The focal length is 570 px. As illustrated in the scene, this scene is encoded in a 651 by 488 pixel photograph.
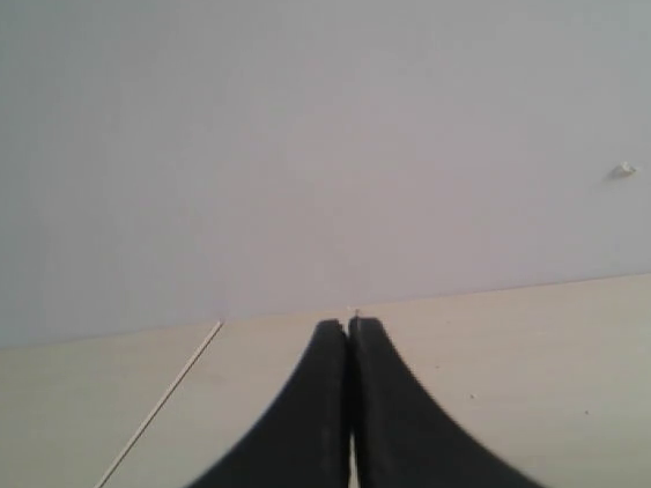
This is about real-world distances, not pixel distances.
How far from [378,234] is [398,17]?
9.75 inches

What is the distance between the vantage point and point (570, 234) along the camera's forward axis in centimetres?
64.3

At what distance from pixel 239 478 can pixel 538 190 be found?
0.617 metres

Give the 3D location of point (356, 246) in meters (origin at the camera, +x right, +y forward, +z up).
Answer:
(0.038, 0.697, -0.003)

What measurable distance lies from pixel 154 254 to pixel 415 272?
33.8 centimetres

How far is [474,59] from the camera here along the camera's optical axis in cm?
57.5

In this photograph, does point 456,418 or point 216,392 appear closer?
point 456,418

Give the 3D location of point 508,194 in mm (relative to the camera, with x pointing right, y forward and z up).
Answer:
(206, 635, 55)

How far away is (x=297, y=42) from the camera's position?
1.958ft

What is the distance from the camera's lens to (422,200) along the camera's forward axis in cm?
65.5

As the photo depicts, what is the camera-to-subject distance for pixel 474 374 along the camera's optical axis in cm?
55.1

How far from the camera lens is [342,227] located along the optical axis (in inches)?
27.07

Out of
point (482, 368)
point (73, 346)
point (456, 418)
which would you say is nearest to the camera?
point (456, 418)

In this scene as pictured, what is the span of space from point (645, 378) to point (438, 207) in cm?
26.8

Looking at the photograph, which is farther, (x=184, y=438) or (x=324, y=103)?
(x=324, y=103)

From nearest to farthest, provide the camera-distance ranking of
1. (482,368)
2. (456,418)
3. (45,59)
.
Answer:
1. (456,418)
2. (482,368)
3. (45,59)

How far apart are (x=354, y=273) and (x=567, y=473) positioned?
13.88 inches

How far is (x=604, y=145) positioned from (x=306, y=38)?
333 mm

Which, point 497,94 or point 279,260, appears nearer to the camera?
point 497,94

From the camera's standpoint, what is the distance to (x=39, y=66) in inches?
25.97

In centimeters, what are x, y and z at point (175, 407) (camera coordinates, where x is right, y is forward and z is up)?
(-15.7, 61.6, -17.0)

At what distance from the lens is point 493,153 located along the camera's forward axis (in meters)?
0.616

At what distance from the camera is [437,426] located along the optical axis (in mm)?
78
